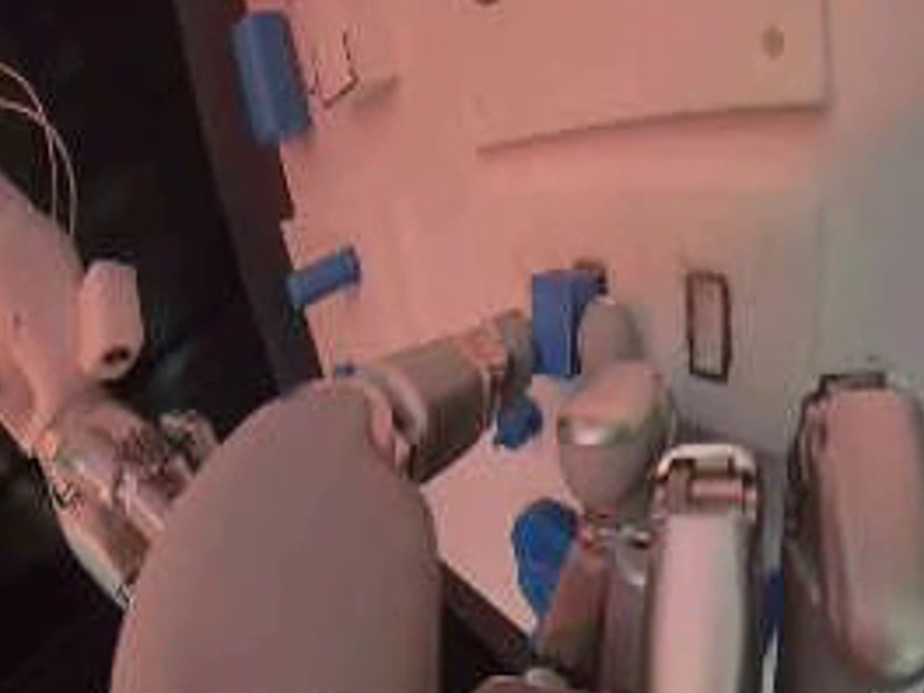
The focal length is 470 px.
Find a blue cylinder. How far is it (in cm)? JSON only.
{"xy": [330, 271], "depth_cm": 21.9}
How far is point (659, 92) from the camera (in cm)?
9.3
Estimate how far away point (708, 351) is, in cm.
11.0
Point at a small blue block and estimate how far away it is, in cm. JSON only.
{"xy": [267, 68], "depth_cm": 20.8}
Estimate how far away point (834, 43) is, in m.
0.066
